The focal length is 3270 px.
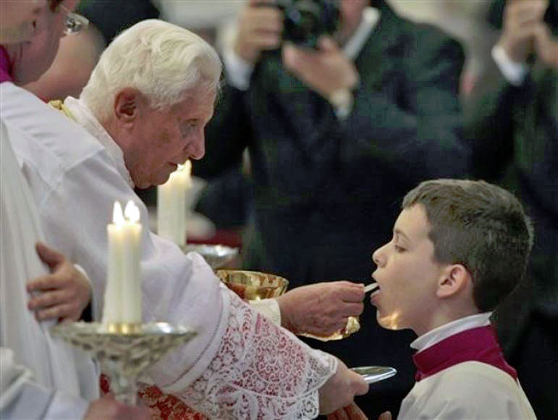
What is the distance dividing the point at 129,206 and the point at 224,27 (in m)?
7.61

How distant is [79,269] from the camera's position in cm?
582

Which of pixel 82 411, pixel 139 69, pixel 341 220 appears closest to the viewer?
pixel 82 411

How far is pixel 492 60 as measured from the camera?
12.7 meters

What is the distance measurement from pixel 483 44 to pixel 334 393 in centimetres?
615

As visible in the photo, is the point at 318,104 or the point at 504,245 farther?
the point at 318,104

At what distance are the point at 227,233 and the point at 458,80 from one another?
6.72 ft

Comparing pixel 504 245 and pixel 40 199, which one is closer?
pixel 40 199

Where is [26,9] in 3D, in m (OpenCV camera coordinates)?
(-0.44, -0.35, 5.73)

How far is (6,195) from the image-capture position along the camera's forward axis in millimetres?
5727

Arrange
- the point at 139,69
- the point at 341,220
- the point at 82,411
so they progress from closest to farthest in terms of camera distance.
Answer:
1. the point at 82,411
2. the point at 139,69
3. the point at 341,220

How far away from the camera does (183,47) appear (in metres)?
6.80

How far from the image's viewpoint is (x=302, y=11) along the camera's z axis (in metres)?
11.8

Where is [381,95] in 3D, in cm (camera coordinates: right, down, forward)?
(37, -41, 1163)

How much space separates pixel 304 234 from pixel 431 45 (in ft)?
2.72

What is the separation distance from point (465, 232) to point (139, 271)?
202 centimetres

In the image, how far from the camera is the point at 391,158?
1152 cm

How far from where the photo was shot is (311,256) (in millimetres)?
11634

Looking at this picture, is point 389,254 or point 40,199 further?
point 389,254

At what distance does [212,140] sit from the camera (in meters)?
12.1

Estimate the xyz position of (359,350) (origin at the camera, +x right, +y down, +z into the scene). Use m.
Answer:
(0.26, 0.46, 10.67)

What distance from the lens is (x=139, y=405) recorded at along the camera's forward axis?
5.82 metres

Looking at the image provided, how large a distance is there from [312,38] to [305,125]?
1.03 ft
